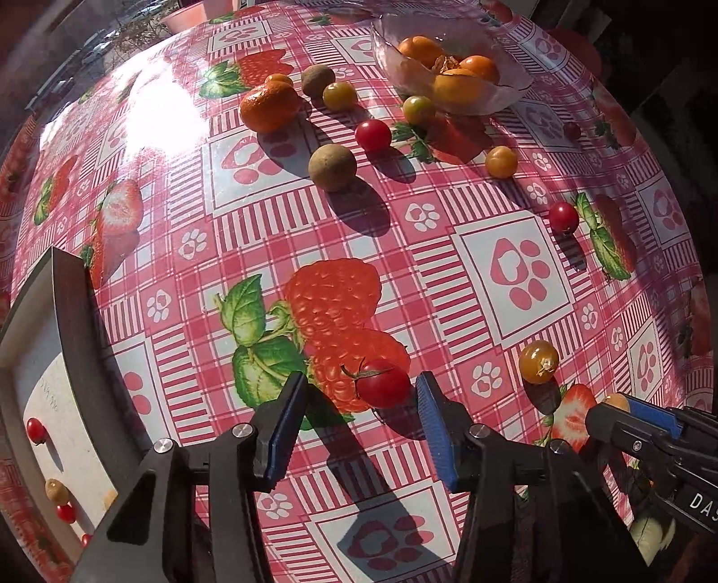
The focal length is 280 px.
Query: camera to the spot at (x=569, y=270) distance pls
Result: 148 millimeters.
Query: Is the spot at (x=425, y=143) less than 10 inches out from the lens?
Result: Yes.
